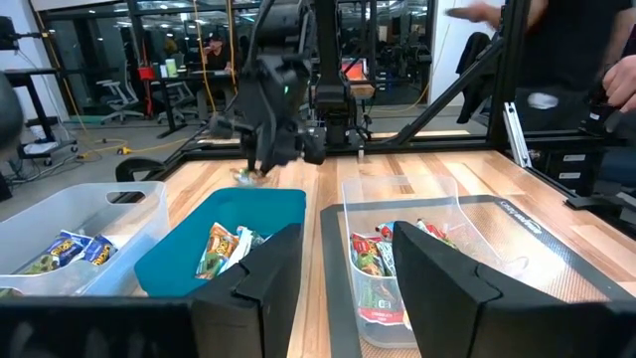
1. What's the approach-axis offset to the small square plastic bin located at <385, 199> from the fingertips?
38.0 cm.
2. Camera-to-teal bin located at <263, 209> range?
43.7 cm.
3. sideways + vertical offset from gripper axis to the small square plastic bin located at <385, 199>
Right: 9.2 cm; down: 14.7 cm.
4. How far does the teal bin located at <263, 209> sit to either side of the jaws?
Left: 8.8 cm.
